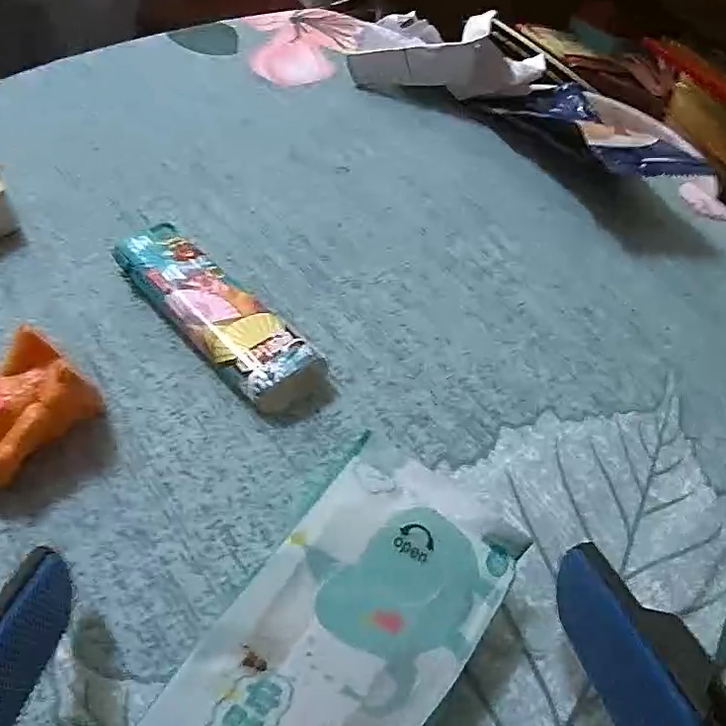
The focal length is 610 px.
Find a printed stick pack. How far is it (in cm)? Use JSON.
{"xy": [216, 318], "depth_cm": 16.0}
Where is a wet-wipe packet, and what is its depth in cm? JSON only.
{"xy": [311, 696], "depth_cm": 9.1}
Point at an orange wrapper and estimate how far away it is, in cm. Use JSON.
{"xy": [20, 426], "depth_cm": 12.8}
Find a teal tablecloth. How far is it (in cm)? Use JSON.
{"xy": [518, 312], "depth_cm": 18.3}
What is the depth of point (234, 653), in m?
0.093
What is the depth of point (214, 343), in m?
0.157
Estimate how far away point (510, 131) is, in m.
0.269
